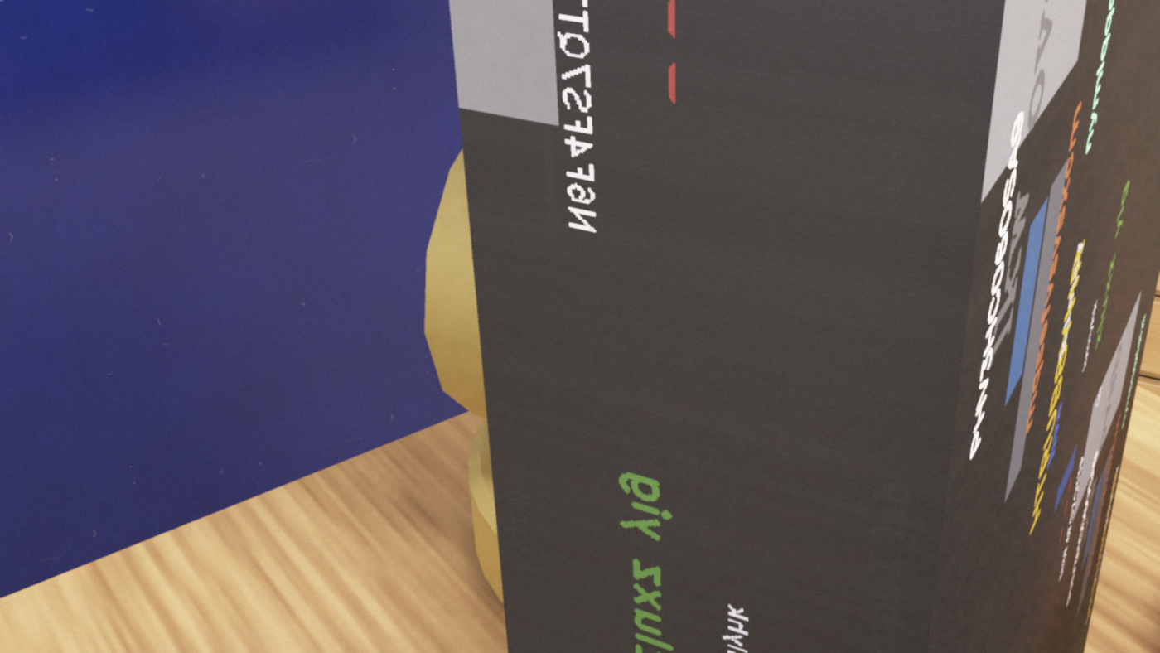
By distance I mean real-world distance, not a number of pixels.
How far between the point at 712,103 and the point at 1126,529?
37.2cm

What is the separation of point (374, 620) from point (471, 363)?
91mm

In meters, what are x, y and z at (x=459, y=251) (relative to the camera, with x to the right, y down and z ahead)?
(-0.033, -0.021, 0.389)

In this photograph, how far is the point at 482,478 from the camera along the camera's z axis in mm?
433

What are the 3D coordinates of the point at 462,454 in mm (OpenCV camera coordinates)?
(-42, 46, 503)

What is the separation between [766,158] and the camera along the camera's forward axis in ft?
0.431

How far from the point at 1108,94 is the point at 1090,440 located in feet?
0.324

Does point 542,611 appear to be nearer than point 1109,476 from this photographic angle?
Yes

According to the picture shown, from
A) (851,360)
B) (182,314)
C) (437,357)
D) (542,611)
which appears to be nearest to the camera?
(851,360)

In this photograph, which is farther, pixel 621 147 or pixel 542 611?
pixel 542 611

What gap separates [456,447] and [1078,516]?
10.83 inches

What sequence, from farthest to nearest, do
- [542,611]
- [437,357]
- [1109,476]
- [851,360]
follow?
[437,357] > [1109,476] > [542,611] > [851,360]

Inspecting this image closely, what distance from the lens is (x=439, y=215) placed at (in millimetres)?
393

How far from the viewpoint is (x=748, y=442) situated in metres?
0.149

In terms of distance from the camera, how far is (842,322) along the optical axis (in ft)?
0.446

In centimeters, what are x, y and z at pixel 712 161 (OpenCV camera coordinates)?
(1.3, -1.6, 13.5)

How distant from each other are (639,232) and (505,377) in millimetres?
29

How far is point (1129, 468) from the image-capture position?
1.577 ft

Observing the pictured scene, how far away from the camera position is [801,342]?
14.0 centimetres

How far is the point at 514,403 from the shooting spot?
16.4cm

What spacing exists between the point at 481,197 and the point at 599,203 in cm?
1.5

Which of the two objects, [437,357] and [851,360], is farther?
[437,357]

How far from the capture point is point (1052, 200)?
157mm
